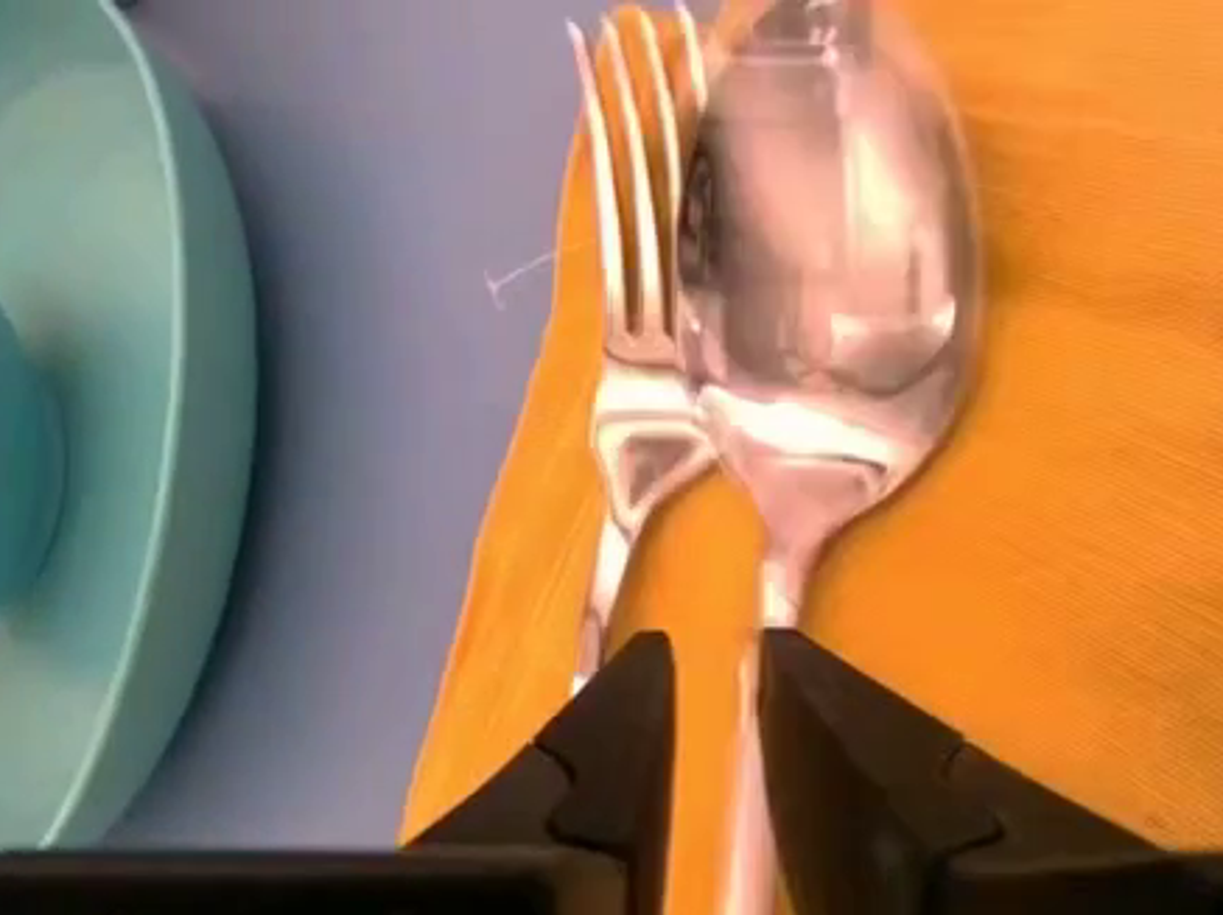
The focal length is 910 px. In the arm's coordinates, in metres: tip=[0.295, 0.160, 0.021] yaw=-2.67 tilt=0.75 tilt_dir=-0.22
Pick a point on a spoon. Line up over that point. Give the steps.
Spoon: at (826, 228)
Where the gripper would land: (791, 652)
Gap right in the picture ≈ 0.010 m
Gap up in the picture ≈ 0.057 m
Picture right, in the arm's axes = (cos(yaw), sin(yaw)) = (cos(-2.67), sin(-2.67)) = (-0.891, -0.454)
Picture up, in the arm's axes = (-sin(yaw), cos(yaw)) = (0.454, -0.891)
Move = gap right × picture right + gap up × picture up = 0.010 × (-0.891, -0.454) + 0.057 × (0.454, -0.891) = (0.017, -0.055) m
New position = tip + move = (0.295, 0.160) + (0.017, -0.055) = (0.312, 0.105) m
Distance to move = √(0.017² + (-0.055)²) = 0.058 m
Lined up before the move (within 0.02 m)? 0.058 ≥ 0.02, so no
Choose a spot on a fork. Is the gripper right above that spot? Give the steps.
Fork: at (625, 267)
Where the gripper would land: (791, 652)
Gap right in the picture ≈ -0.022 m
Gap up in the picture ≈ 0.057 m
Picture right, in the arm's axes = (cos(yaw), sin(yaw)) = (cos(-2.67), sin(-2.67)) = (-0.891, -0.454)
Picture up, in the arm's axes = (-sin(yaw), cos(yaw)) = (0.454, -0.891)
Move = gap right × picture right + gap up × picture up = -0.022 × (-0.891, -0.454) + 0.057 × (0.454, -0.891) = (0.045, -0.041) m
New position = tip + move = (0.295, 0.160) + (0.045, -0.041) = (0.340, 0.119) m
Distance to move = √(0.045² + (-0.041)²) = 0.061 m
Lined up (within 0.02 m)? 0.061 ≥ 0.02, so no
